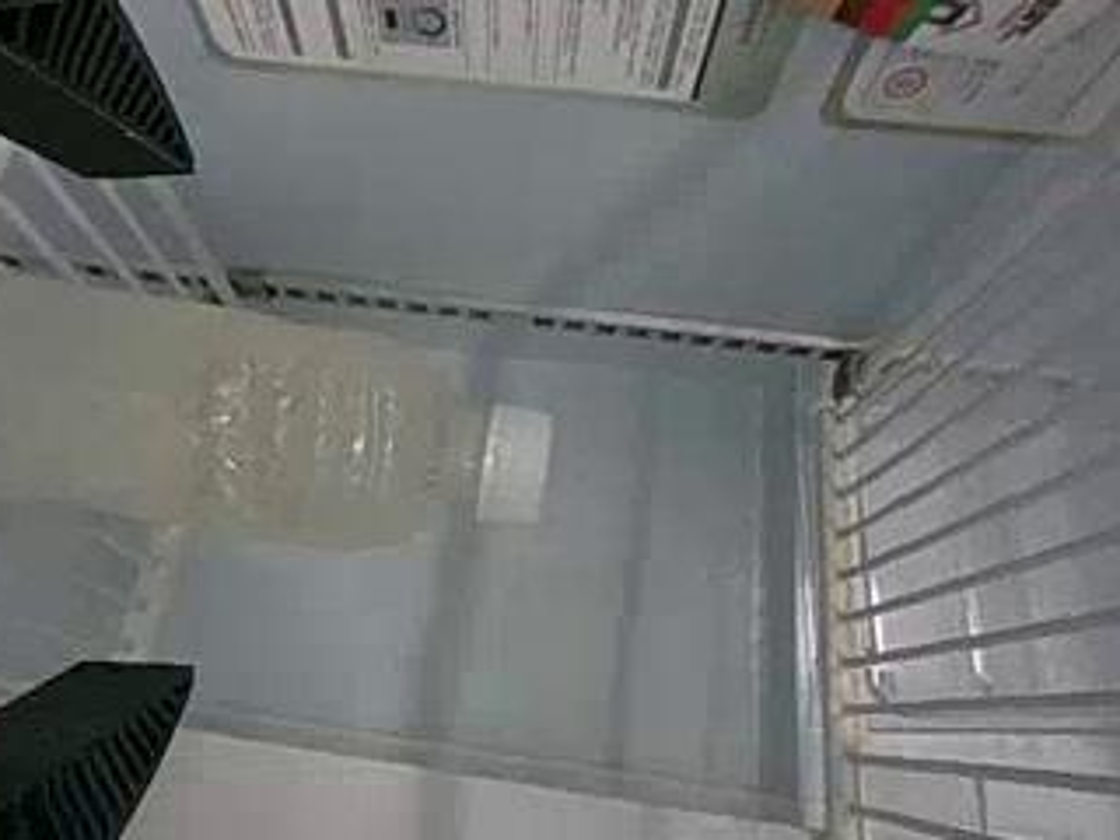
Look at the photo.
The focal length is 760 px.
> Looking at the front of a transparency of this image, is the white cap @ <516, 439> on the left or right of the bottle @ <152, 411>?
right
> If only a small patch of counter is free, is the bottle @ <152, 411> the worse one to put there rather than the white cap @ <516, 439>?
yes
> To touch the bottle @ <152, 411> and then the white cap @ <516, 439>, should the gripper travel to the right or left?
right
> If a camera held a short fixed distance away must tile images to capture a whole object, which of the white cap @ <516, 439> or the bottle @ <152, 411> would need fewer tiles?
the white cap
